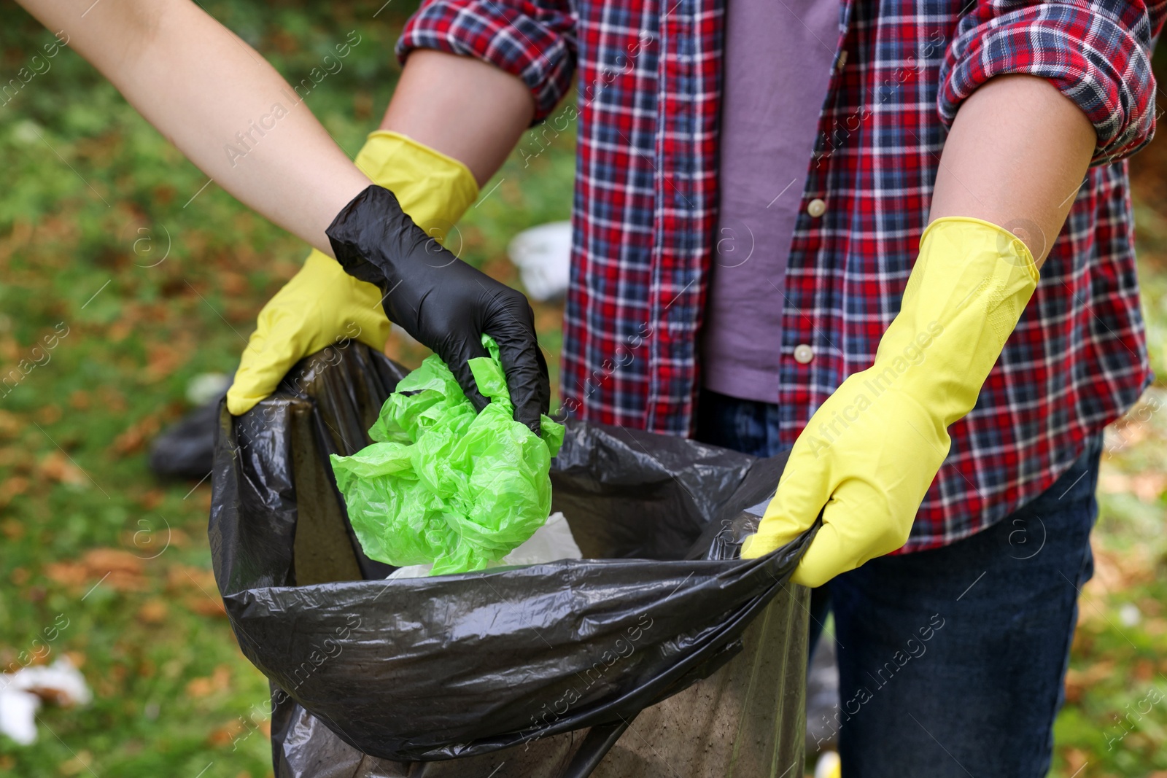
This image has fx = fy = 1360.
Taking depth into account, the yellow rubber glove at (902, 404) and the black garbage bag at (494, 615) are 0.289 m apart.
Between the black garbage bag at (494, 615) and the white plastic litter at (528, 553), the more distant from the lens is the white plastic litter.
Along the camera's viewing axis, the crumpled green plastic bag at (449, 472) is 0.925 m out.
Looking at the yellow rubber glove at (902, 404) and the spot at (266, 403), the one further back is the spot at (266, 403).
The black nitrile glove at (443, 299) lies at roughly 0.956 m from the camera.
